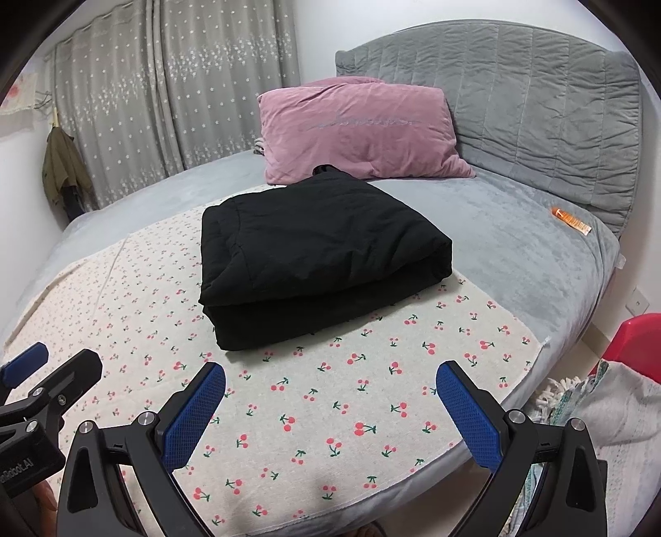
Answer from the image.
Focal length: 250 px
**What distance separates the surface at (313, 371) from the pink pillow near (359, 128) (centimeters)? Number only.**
65.9

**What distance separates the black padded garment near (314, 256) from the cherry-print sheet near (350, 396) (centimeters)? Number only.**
14.1

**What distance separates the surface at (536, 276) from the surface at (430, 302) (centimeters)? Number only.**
21.7

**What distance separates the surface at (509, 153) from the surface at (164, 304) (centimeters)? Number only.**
101.2

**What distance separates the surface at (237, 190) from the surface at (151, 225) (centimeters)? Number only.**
29.7

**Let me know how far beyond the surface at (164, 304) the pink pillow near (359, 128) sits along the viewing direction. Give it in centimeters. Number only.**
28.1

